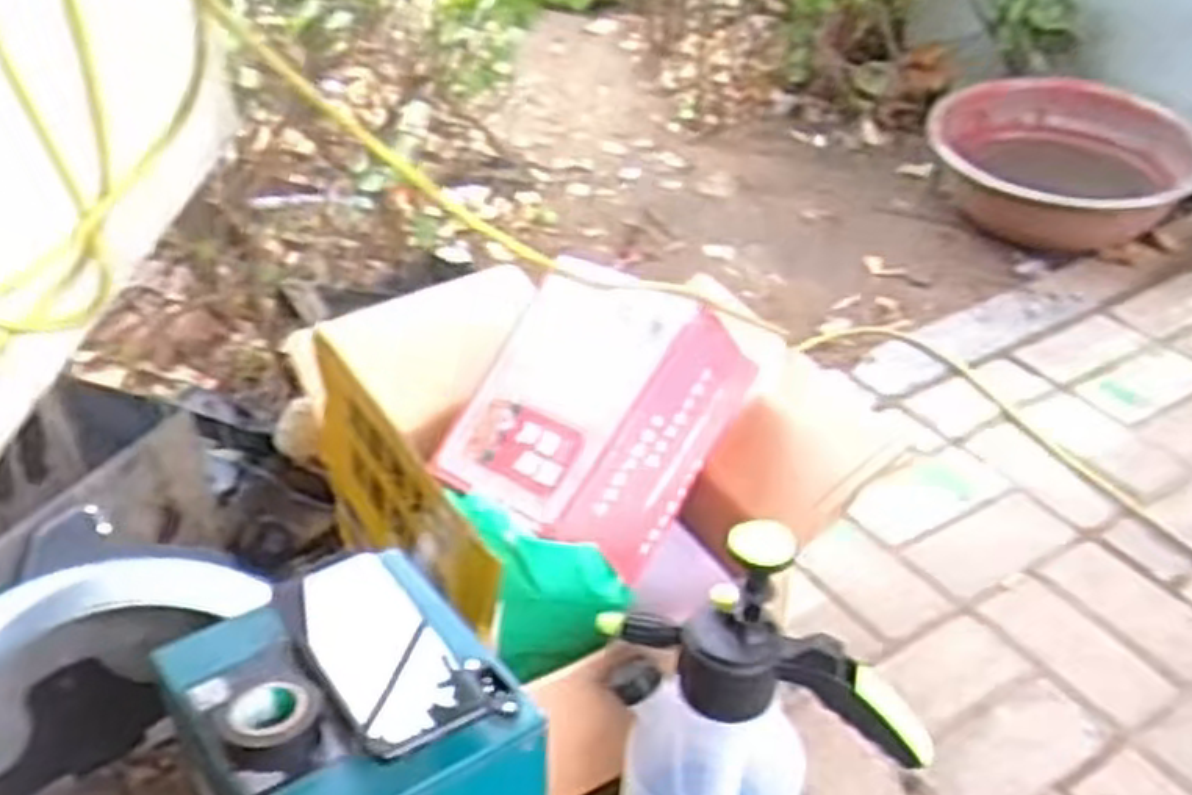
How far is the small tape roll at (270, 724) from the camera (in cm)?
62.3
